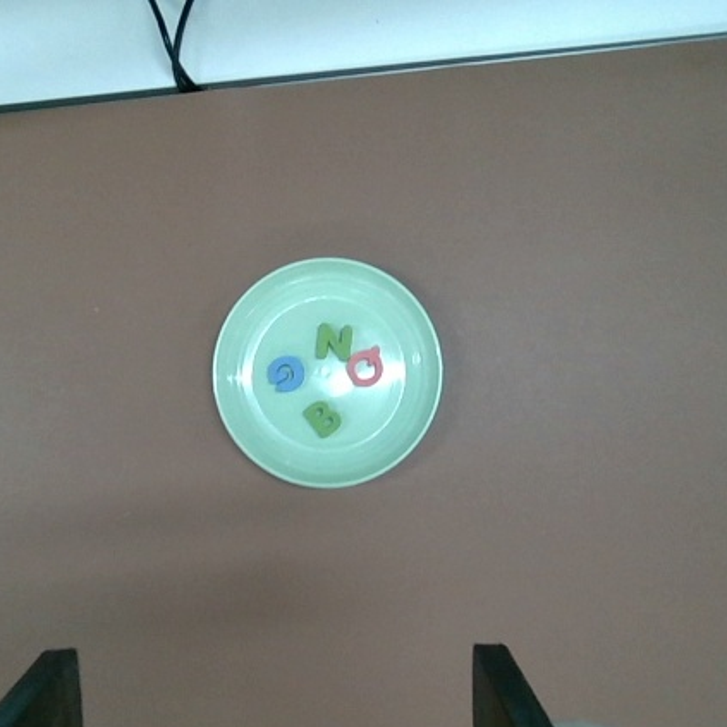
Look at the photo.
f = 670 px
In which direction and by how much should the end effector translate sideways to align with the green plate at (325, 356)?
Something like 2.0 cm to the right.

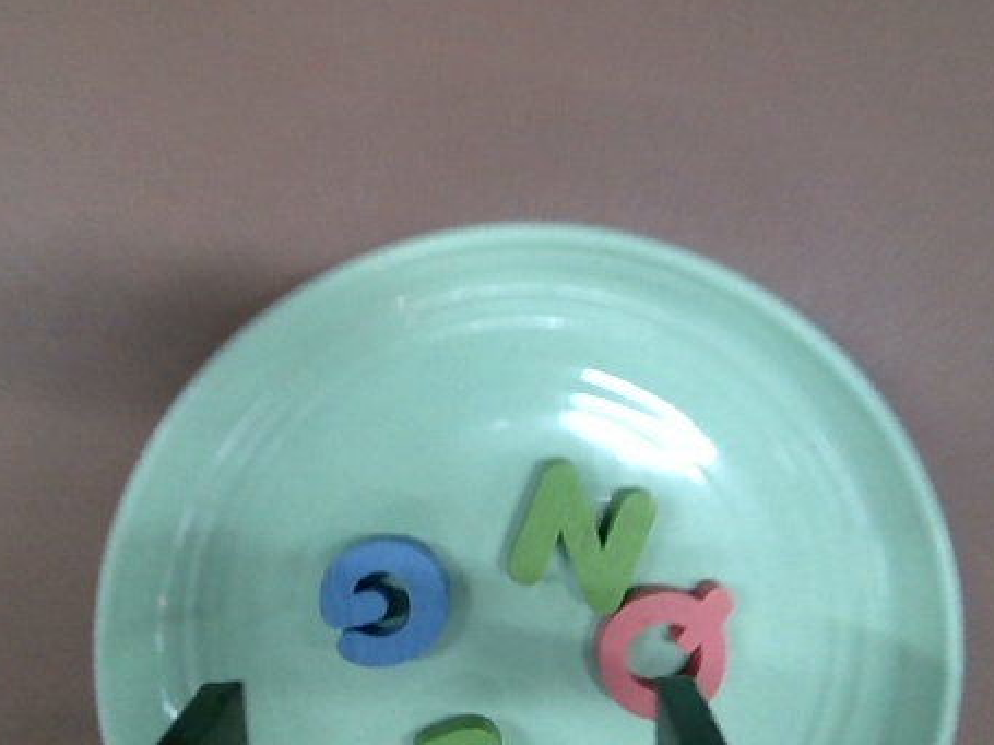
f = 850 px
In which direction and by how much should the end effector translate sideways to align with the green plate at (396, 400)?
Something like 1.6 cm to the left.

